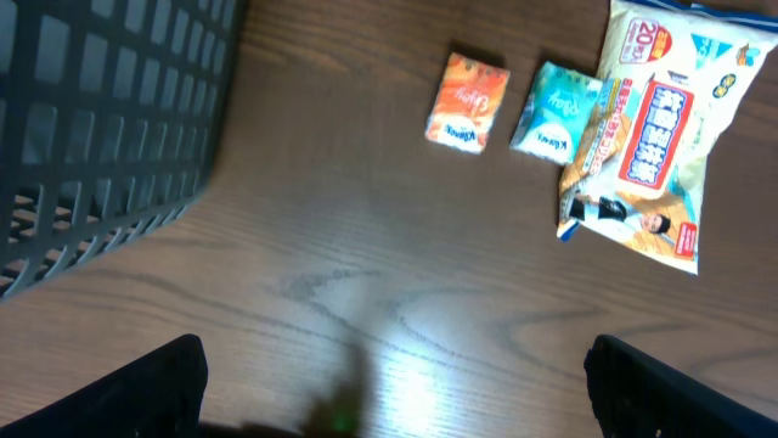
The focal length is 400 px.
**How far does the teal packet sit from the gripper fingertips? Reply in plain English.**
The teal packet sits 30.5 cm from the gripper's fingertips.

